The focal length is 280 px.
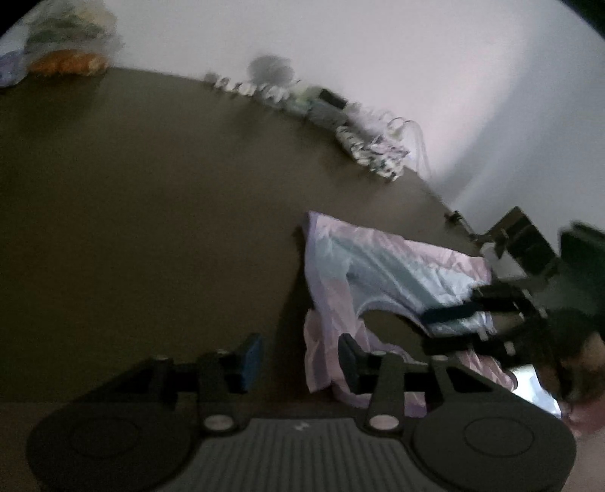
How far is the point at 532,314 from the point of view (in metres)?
0.175

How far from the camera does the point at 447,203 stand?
112.2cm

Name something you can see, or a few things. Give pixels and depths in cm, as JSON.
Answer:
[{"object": "dark brown table", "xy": [132, 226], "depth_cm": 20.2}]

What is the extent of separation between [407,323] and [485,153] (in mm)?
1067

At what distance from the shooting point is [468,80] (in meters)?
0.660

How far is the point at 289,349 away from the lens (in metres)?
0.203

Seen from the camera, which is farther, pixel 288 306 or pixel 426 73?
pixel 426 73

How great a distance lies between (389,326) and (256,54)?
67.9 cm

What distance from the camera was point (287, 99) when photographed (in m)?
0.615

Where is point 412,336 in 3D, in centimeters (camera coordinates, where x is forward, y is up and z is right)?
(28.0, -6.7, 11.6)

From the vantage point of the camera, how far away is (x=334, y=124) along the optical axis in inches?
26.08

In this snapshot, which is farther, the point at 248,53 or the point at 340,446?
the point at 248,53

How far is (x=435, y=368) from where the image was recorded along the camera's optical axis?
84mm

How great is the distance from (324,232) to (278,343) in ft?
0.485

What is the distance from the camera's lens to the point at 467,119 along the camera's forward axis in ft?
2.585

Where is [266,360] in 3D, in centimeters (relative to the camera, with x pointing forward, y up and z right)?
(18.9, -6.0, -2.6)

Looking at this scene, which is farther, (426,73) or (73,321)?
(426,73)

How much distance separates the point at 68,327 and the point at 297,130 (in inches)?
21.90
